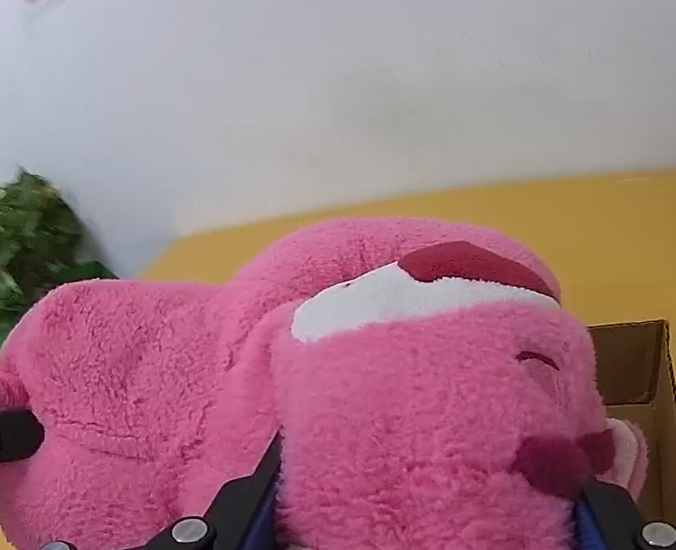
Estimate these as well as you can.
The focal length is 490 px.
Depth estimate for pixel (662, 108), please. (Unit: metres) The depth is 0.569 m.
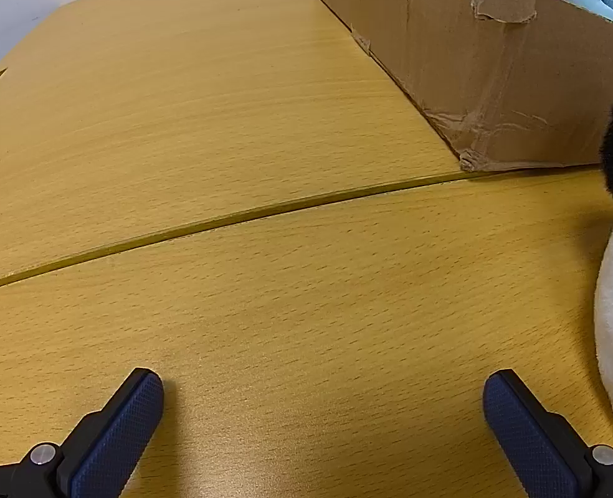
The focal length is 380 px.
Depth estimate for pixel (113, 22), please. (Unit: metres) The depth is 0.385 m.
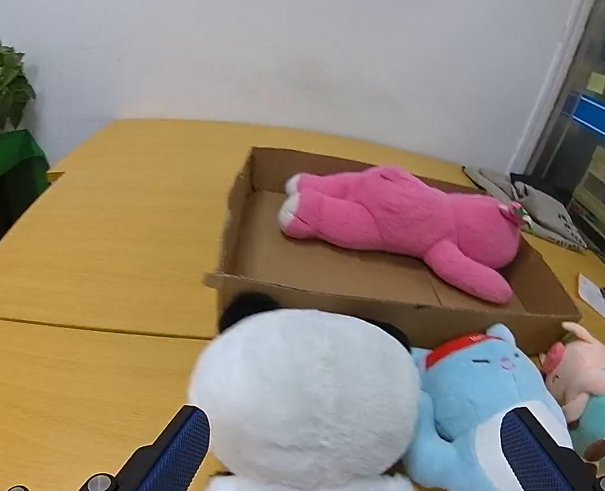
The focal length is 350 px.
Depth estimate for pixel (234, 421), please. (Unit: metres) The depth is 0.190 m.
